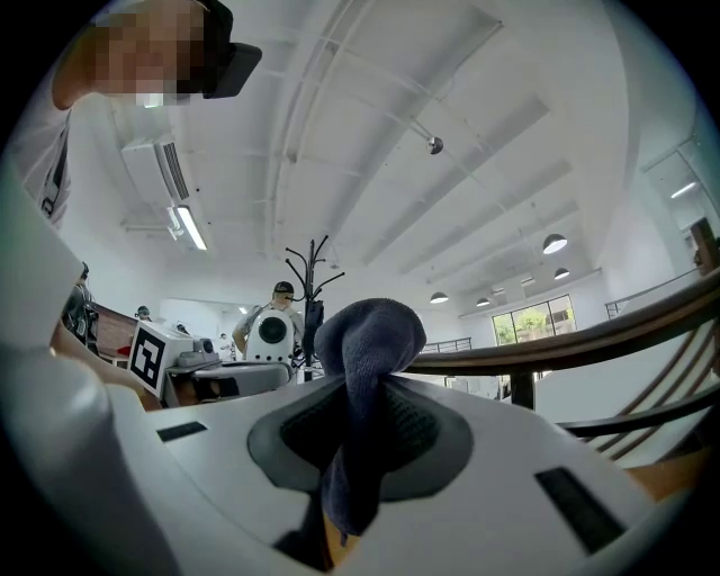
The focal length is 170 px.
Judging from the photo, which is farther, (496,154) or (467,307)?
(467,307)

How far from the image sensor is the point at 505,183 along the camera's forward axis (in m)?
2.97

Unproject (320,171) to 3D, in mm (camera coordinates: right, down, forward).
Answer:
(-775, -2300, 2878)

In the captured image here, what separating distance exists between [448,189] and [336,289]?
4422 millimetres

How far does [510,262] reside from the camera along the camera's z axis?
5.72 metres

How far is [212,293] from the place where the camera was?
4.22m

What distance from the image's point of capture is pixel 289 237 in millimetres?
4550

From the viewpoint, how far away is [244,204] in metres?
3.15

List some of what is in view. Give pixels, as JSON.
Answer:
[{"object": "cloth", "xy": [365, 332]}]

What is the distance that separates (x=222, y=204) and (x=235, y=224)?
688 millimetres

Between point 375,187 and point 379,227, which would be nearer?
point 375,187

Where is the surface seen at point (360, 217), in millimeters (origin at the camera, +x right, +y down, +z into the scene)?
(13, -1879, 4224)

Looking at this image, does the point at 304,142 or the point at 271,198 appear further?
the point at 271,198

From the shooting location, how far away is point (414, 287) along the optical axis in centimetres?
701.0

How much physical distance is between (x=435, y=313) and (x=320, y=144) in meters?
7.34

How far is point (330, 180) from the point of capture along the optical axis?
3096 millimetres

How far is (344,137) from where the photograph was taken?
230.3 centimetres

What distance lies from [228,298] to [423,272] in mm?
6985
